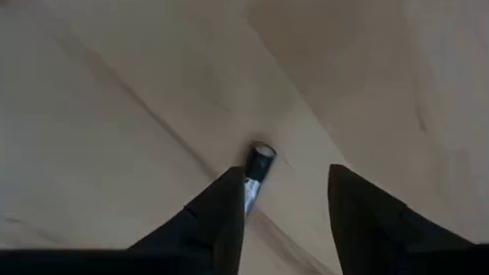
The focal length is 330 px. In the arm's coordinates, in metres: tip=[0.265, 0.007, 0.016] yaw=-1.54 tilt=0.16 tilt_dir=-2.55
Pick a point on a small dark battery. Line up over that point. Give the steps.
Small dark battery: at (256, 164)
Where the gripper would land: (270, 137)
Offset right in the picture ≈ -0.005 m
Offset up in the picture ≈ -0.010 m
Picture right, in the arm's axes = (cos(yaw), sin(yaw)) = (cos(-1.54), sin(-1.54)) = (0.031, -1.000)
Picture up, in the arm's axes = (-sin(yaw), cos(yaw)) = (1.000, 0.031)
Move = offset right × picture right + offset up × picture up = -0.005 × (0.031, -1.000) + (-0.010) × (1.000, 0.031) = (-0.010, 0.005) m
New position = tip + move = (0.265, 0.007) + (-0.010, 0.005) = (0.255, 0.012) m
Length of the move = √((-0.010)² + 0.005²) = 0.011 m
Lined up before moving (within 0.02 m)? 0.011 < 0.02, so yes
